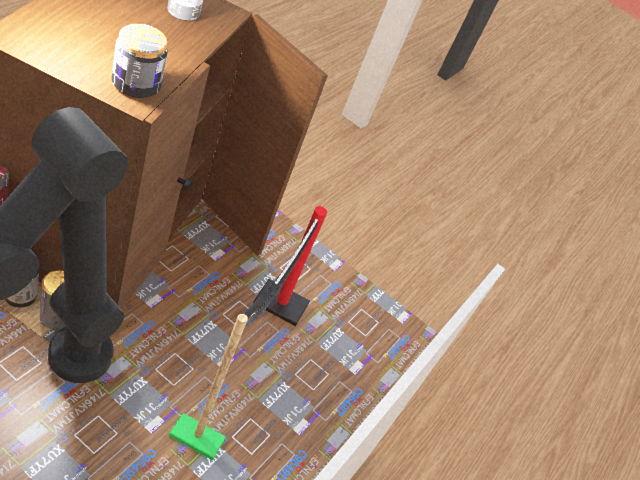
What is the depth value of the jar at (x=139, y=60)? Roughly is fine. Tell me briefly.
Maybe 1.2 m.
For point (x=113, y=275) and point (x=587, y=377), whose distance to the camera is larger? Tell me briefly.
It would be point (x=587, y=377).
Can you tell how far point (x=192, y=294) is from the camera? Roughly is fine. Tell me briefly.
The camera is 1.8 m from point (x=192, y=294).
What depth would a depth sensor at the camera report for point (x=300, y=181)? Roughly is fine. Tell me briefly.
The camera is 3.0 m from point (x=300, y=181).
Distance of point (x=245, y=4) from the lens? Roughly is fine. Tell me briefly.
I'd estimate 3.8 m.
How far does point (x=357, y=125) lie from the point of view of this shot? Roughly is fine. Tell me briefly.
Around 3.4 m.
